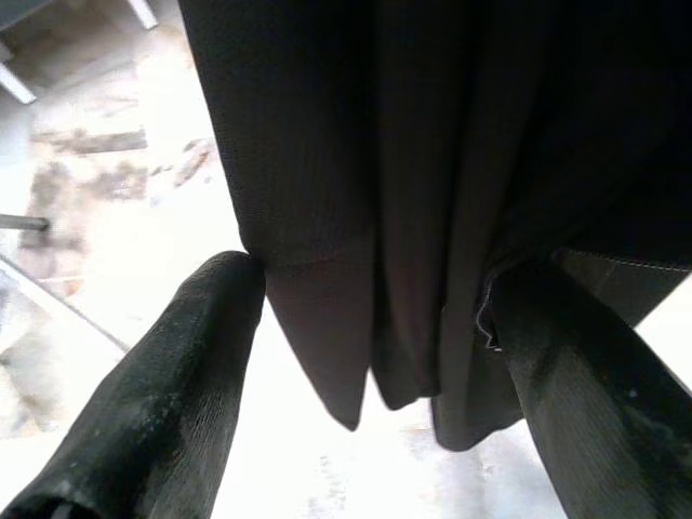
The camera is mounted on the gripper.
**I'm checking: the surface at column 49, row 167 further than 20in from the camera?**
Yes

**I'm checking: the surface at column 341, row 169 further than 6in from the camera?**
No

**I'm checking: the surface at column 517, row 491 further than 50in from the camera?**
No

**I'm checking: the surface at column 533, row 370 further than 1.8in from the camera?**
Yes

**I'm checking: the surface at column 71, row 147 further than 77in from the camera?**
No

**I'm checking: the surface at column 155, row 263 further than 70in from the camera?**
No

